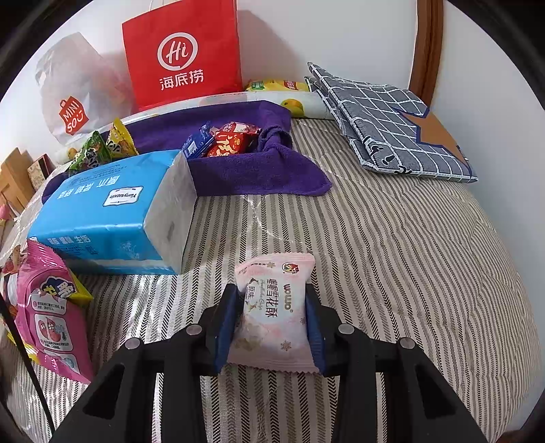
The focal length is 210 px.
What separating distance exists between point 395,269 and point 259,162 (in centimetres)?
13.9

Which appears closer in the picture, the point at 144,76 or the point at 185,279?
the point at 185,279

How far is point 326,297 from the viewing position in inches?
4.92

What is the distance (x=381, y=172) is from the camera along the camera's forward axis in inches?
8.59

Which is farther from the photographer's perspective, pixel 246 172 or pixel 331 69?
pixel 331 69

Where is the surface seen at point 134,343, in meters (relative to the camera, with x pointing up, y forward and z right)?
(-0.042, 0.061, -0.052)

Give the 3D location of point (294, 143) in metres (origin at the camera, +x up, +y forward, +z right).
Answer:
(0.125, 0.264, 0.034)

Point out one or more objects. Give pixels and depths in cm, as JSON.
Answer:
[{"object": "purple towel", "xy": [259, 170], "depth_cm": 17.3}, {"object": "small pale pink pastry packet", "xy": [276, 307], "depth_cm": 10.3}, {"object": "blue packet", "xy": [194, 143], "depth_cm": 20.8}]

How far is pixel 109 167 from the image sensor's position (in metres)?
0.127

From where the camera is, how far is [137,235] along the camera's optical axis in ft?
0.315

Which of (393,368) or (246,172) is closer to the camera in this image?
(393,368)

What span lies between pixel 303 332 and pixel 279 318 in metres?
0.015

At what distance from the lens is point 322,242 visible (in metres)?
0.154

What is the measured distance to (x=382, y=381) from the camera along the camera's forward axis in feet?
0.283

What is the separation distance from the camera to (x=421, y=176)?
0.212 m

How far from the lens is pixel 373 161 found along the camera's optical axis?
20.2 centimetres

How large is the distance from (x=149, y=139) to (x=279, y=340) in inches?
14.19

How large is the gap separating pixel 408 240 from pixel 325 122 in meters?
0.272
